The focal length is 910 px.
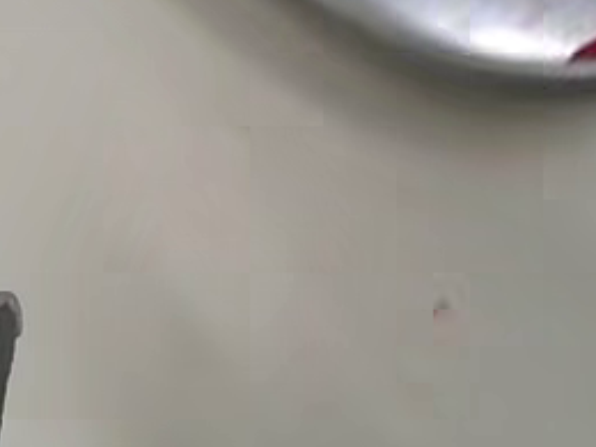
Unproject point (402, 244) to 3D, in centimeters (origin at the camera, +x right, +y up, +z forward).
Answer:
(2.0, -0.4, 17.5)

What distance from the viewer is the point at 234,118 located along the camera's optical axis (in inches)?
7.02

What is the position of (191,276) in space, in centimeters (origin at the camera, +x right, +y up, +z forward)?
(-2.0, -1.0, 17.0)

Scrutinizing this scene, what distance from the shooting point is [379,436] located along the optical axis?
16.6 centimetres

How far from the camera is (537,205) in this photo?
7.04 inches

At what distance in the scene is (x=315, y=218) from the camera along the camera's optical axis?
17.5 centimetres

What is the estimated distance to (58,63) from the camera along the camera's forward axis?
0.585ft

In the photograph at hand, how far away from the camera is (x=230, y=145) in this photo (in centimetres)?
17.7

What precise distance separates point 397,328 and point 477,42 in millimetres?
61

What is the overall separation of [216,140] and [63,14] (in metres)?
0.04

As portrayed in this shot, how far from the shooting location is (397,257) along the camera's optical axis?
17.5 centimetres

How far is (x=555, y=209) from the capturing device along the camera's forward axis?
17.9cm

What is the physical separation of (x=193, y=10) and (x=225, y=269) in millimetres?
54

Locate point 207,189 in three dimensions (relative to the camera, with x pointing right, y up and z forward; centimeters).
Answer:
(-1.7, 0.6, 17.5)

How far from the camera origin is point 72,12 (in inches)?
7.15
